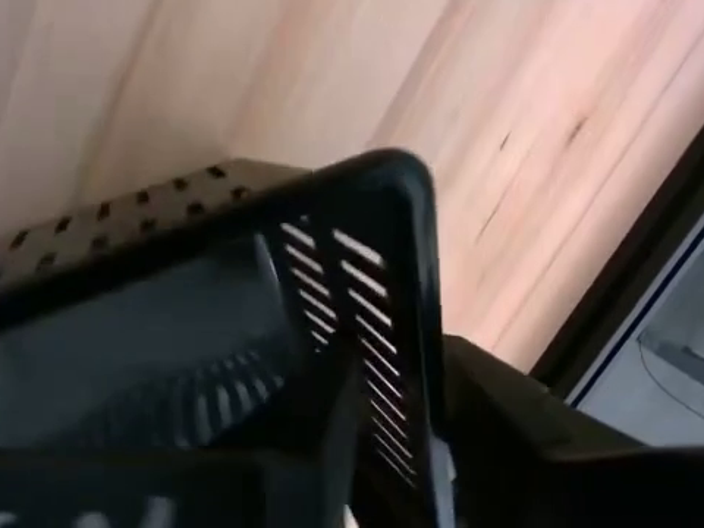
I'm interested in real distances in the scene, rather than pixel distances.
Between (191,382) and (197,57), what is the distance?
7.6 cm

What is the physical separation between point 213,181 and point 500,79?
8.1 cm

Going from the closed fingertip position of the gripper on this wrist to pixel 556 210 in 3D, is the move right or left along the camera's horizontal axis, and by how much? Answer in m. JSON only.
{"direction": "right", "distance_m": 0.057}

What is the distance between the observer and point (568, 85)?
136mm

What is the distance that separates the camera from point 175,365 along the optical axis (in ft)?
0.383

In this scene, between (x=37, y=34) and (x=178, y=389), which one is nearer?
(x=37, y=34)

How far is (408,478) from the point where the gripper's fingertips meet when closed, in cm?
3.1

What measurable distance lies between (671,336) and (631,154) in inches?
88.91

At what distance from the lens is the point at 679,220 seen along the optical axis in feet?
0.584

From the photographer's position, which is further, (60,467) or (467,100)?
(467,100)

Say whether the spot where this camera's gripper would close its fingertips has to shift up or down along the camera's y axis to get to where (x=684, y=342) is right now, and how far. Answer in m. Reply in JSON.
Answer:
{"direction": "down", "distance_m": 0.325}

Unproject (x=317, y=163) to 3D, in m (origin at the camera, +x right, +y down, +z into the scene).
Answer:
(-0.008, -0.024, 0.112)

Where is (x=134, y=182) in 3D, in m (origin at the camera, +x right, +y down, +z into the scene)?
(-0.044, -0.016, 0.097)

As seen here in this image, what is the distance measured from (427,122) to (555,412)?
79mm

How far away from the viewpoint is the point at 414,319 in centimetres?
8.1

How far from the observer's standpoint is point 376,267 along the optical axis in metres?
0.082

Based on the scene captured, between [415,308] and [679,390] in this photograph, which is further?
[679,390]

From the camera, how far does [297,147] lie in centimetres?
10.8

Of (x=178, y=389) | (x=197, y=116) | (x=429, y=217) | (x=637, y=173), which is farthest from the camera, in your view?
(x=637, y=173)

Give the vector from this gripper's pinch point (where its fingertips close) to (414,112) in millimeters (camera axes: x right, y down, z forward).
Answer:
(4, -57, 9)

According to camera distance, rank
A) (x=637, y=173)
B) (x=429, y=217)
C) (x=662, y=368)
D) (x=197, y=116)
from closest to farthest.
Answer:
(x=429, y=217)
(x=197, y=116)
(x=637, y=173)
(x=662, y=368)

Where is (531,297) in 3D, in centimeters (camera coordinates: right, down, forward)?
(6.7, 1.2, 17.7)

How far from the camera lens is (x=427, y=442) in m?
0.096

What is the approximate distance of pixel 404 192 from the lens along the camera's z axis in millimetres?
67

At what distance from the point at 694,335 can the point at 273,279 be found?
8.152ft

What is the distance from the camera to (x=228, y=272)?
111 mm

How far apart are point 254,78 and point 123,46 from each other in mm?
24
